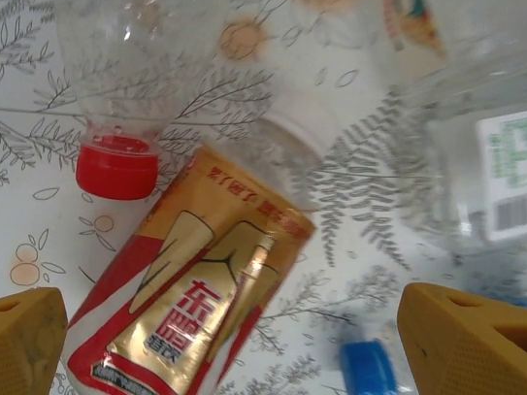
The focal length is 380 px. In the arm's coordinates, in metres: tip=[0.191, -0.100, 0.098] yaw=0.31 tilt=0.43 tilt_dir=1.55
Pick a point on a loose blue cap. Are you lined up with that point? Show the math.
Loose blue cap: at (366, 366)
Spot straight below the gripper: (216, 263)
Gap right in the picture ~ 0.073 m
Gap up in the picture ~ -0.064 m
Picture right, in the arm's axes = (cos(yaw), sin(yaw)) = (cos(0.31), sin(0.31)) = (0.952, 0.305)
Picture up, in the arm's axes = (-sin(yaw), cos(yaw)) = (-0.305, 0.952)
Move = gap right * picture right + gap up * picture up = 0.073 * (0.952, 0.305) + (-0.064) * (-0.305, 0.952) = (0.089, -0.039) m
Goal = tip + move = (0.191, -0.100) + (0.089, -0.039) = (0.280, -0.139) m
Distance to move = sqrt(0.089**2 + (-0.039)**2) = 0.097 m
Lined up (within 0.02 m)? 0.097 >= 0.02, so no
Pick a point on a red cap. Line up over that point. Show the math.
Red cap: at (117, 168)
Spot straight below the gripper: (216, 263)
Gap right in the picture ~ -0.033 m
Gap up in the picture ~ 0.031 m
Picture right, in the arm's axes = (cos(yaw), sin(yaw)) = (cos(0.31), sin(0.31)) = (0.952, 0.305)
Picture up, in the arm's axes = (-sin(yaw), cos(yaw)) = (-0.305, 0.952)
Move = gap right * picture right + gap up * picture up = -0.033 * (0.952, 0.305) + 0.031 * (-0.305, 0.952) = (-0.041, 0.019) m
Goal = tip + move = (0.191, -0.100) + (-0.041, 0.019) = (0.150, -0.081) m
Distance to move = sqrt((-0.041)**2 + 0.019**2) = 0.045 m
Lined up before the move (within 0.02 m)? 0.045 >= 0.02, so no
